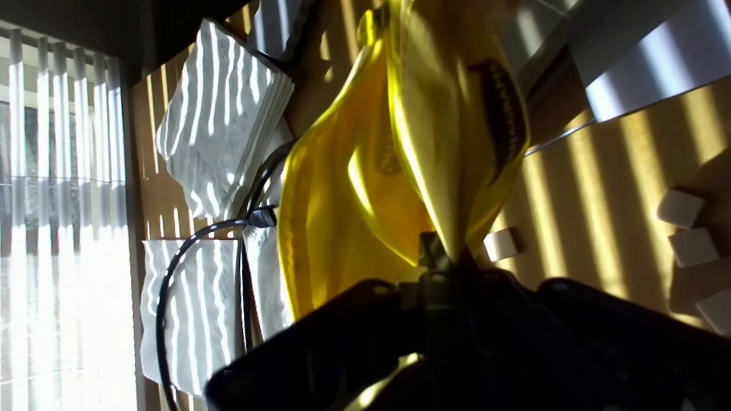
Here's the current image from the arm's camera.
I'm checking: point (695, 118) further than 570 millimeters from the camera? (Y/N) N
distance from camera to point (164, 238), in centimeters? 50.0 centimeters
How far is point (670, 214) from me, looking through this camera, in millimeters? 231 millimeters
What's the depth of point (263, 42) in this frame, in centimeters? 39.4 centimeters
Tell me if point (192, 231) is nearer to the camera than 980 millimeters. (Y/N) Y
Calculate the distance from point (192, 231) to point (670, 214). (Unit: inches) 16.8 inches
